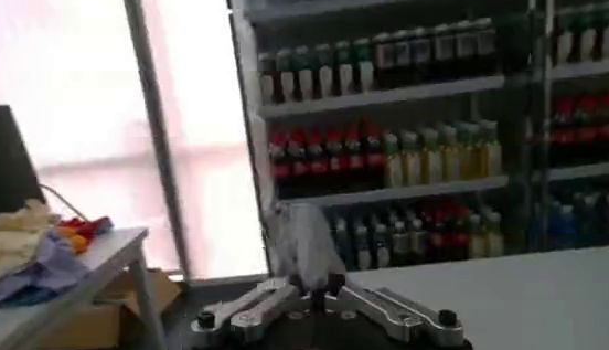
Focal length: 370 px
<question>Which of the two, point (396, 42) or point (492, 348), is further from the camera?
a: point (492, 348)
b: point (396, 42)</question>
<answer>b</answer>
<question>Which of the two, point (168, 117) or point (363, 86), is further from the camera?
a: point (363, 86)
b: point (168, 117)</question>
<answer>b</answer>
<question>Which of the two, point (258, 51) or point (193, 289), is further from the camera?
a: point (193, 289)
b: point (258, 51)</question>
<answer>a</answer>
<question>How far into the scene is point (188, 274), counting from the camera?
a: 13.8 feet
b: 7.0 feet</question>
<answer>b</answer>
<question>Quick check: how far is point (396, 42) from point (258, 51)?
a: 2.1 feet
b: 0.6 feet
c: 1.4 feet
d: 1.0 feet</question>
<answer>a</answer>
